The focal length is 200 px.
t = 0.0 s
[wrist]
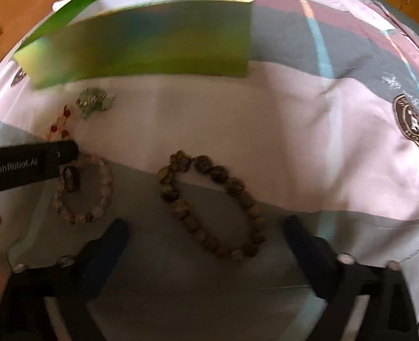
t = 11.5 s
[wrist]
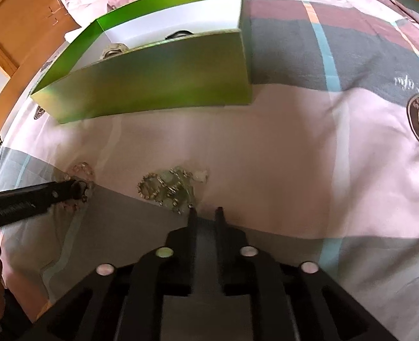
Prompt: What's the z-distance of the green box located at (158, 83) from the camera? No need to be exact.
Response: approximately 0.15 m

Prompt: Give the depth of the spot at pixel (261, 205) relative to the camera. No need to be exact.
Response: approximately 0.13 m

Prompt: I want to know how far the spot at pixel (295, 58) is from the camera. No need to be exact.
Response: approximately 0.17 m

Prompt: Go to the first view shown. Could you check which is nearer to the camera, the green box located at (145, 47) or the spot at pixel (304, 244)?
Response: the spot at pixel (304, 244)

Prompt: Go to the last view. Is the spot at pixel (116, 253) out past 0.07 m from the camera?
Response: yes

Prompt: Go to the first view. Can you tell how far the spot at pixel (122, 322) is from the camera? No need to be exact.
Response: approximately 0.09 m

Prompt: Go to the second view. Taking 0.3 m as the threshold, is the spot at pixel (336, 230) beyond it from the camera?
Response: no

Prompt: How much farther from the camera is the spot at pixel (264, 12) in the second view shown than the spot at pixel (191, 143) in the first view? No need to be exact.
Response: 0.10 m

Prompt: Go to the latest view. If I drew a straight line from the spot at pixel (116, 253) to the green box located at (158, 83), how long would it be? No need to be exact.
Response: approximately 0.14 m

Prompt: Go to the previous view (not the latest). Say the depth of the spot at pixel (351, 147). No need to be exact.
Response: approximately 0.12 m

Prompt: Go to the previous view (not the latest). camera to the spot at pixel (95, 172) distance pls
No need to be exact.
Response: approximately 0.13 m

